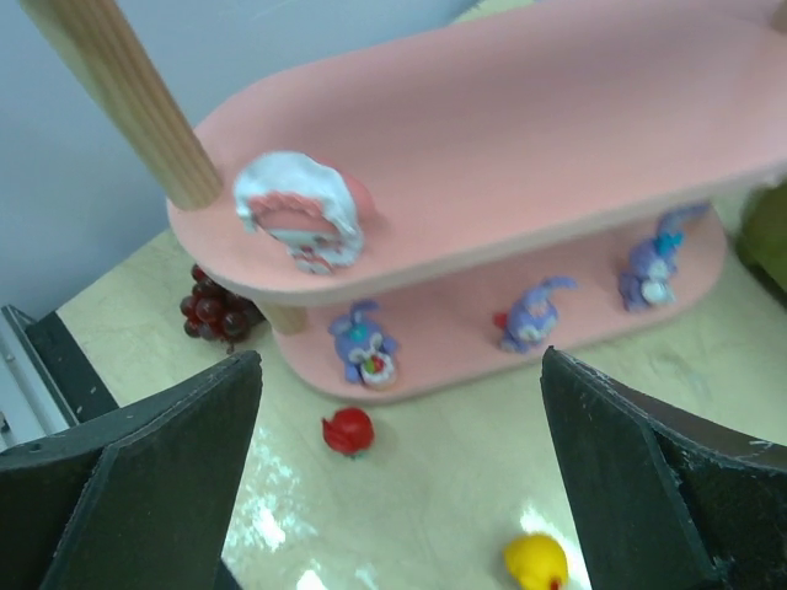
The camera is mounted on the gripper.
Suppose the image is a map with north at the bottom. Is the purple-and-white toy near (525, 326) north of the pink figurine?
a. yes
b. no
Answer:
a
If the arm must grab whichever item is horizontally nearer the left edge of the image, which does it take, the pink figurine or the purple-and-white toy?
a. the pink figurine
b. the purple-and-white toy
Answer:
a
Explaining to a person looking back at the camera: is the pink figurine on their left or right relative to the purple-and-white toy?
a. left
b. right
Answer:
b
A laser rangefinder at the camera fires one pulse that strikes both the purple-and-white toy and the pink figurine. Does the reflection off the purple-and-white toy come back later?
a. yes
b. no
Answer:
a
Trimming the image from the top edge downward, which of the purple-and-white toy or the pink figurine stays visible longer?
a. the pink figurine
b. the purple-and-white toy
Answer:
b
